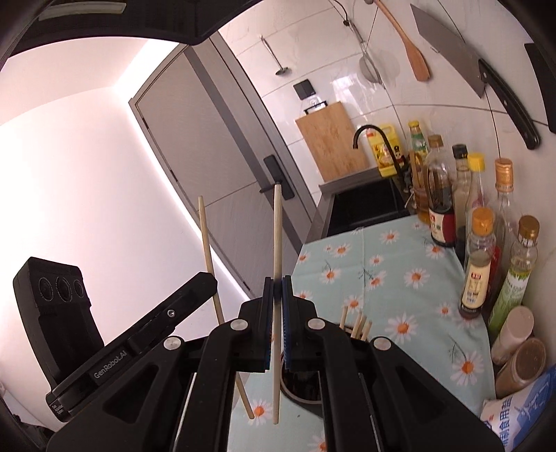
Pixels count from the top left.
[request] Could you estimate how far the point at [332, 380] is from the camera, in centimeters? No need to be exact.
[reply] Roughly 5 centimeters from the viewpoint.
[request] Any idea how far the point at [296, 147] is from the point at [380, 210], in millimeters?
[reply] approx 547 millimeters
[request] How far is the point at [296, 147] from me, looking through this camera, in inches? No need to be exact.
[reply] Depth: 42 inches.
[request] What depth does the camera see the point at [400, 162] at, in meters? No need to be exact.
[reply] It's roughly 0.82 meters from the lens.
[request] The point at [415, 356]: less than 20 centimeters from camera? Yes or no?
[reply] No.
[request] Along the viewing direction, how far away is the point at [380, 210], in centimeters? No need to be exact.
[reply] The point at [380, 210] sits about 100 centimeters away.
